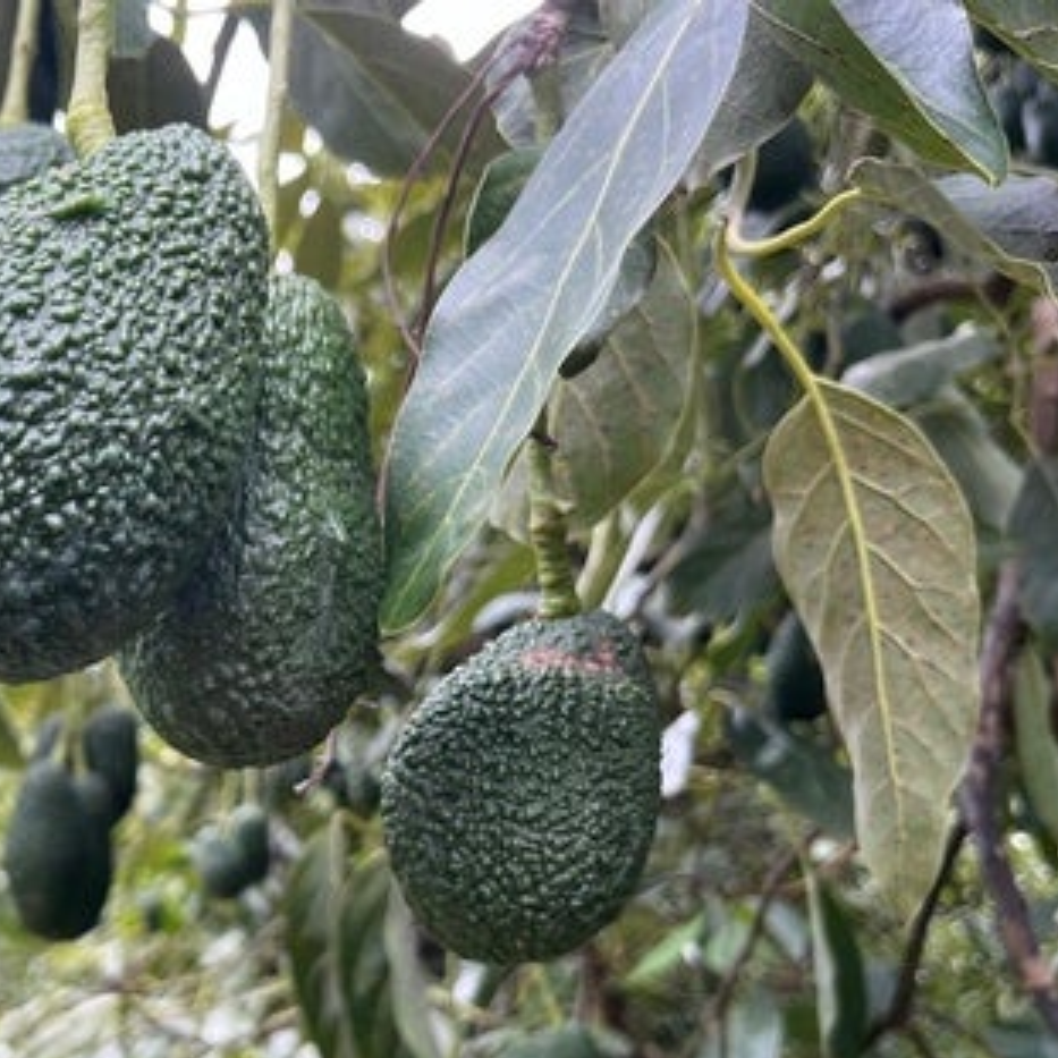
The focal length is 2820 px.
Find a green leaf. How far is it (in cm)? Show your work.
Position in the image: (886, 614)
Opposite edges: (845, 389), (920, 899)
Size in pixels = √((920 - 845)² + (899 - 389)²) = 515 px
Physical size ≈ 11.0 cm
Distance = focal length · physical size / size in pixels = 2820 · 11.0 / 515 = 60.2 cm
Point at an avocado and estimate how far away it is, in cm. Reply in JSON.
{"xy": [49, 406], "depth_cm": 52.4}
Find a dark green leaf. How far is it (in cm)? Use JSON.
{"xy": [403, 1035], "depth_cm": 78.8}
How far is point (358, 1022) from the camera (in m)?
0.80
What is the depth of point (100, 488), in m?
0.52
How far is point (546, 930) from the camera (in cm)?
57.9
